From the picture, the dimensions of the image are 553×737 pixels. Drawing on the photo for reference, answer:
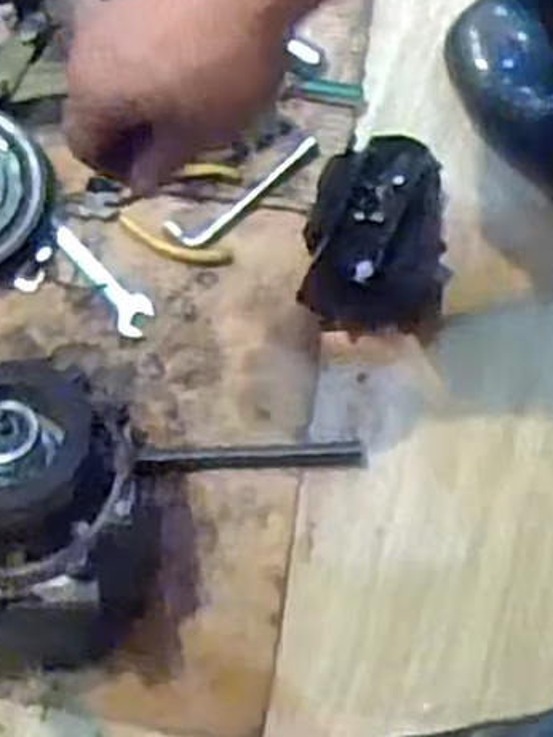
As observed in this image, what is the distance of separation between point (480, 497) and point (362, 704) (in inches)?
5.84

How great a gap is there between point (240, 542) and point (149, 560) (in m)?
0.060

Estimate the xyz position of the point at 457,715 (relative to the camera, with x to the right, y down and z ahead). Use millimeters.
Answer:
(110, 209, 731)

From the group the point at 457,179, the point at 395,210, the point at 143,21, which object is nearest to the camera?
the point at 143,21

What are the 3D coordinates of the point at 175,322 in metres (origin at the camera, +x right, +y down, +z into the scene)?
(-0.069, -0.032, 0.761)

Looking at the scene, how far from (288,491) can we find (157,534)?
90mm

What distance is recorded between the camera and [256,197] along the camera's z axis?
0.766 m

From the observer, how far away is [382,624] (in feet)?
2.440

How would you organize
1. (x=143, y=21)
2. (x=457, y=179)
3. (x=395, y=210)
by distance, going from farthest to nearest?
(x=457, y=179)
(x=395, y=210)
(x=143, y=21)

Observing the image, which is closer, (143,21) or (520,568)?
(143,21)

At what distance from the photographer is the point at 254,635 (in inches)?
29.20

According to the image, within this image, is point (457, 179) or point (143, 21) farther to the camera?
point (457, 179)

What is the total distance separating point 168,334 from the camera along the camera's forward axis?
75.9 centimetres

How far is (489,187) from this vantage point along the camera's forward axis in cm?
74.7

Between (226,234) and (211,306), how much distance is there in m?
0.050

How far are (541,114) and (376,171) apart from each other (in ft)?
0.391

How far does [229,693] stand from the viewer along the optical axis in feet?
2.420

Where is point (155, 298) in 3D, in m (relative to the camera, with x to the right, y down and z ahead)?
(-0.082, -0.048, 0.764)

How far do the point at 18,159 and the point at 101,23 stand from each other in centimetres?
32.8

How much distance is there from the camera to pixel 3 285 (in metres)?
0.760

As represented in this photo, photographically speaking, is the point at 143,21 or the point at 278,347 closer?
the point at 143,21

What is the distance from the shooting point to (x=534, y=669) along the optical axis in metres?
0.744

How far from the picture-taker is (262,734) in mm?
731
